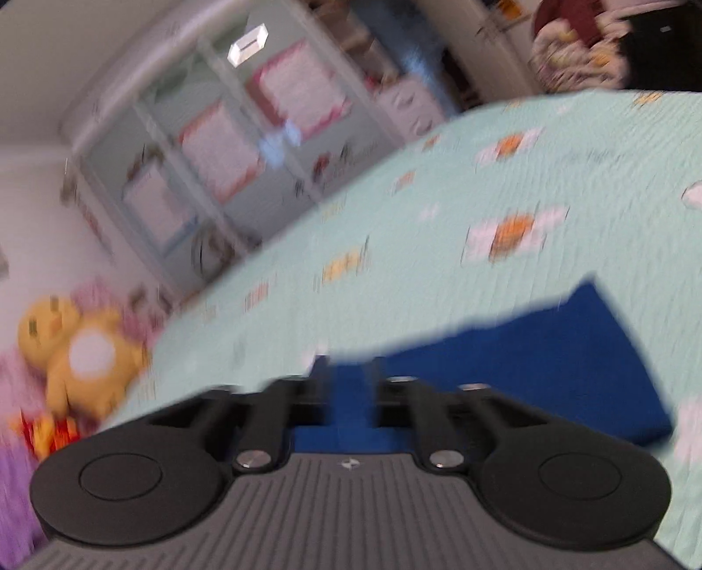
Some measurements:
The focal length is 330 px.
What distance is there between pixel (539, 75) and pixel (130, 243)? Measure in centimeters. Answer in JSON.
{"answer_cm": 291.1}
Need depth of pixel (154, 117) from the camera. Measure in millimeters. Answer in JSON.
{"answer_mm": 1854}
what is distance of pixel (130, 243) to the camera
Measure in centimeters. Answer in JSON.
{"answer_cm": 215.6}
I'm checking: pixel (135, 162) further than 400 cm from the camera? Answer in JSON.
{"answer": false}
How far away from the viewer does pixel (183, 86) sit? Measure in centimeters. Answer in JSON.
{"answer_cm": 180.1}
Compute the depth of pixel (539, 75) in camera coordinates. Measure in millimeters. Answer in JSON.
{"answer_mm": 1125}
